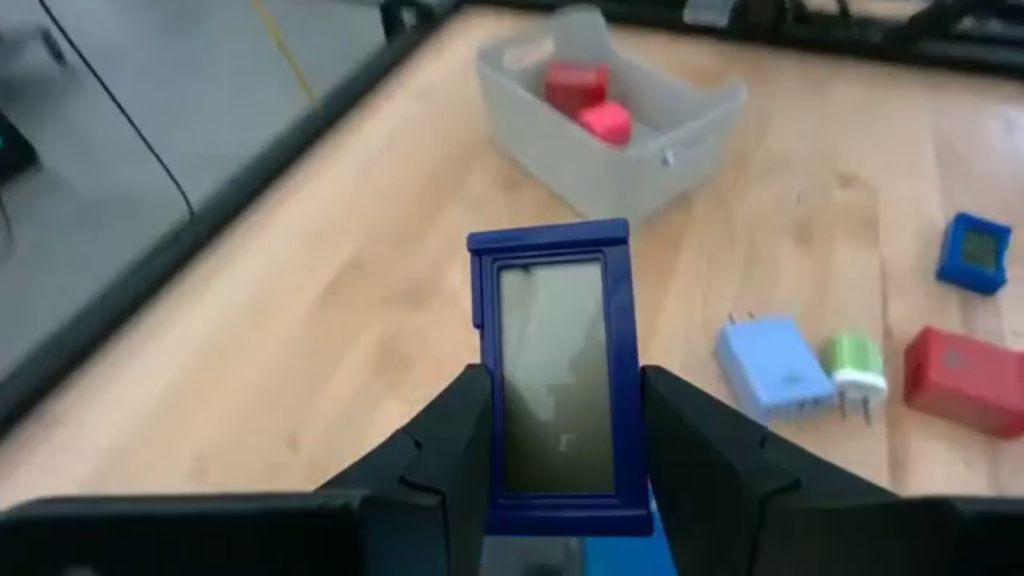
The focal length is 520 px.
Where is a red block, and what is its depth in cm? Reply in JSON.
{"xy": [962, 370], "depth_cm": 29.2}
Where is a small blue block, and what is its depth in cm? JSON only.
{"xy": [976, 242], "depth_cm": 37.1}
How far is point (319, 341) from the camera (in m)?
0.353
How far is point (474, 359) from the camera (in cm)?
34.0
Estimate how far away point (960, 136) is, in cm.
47.1
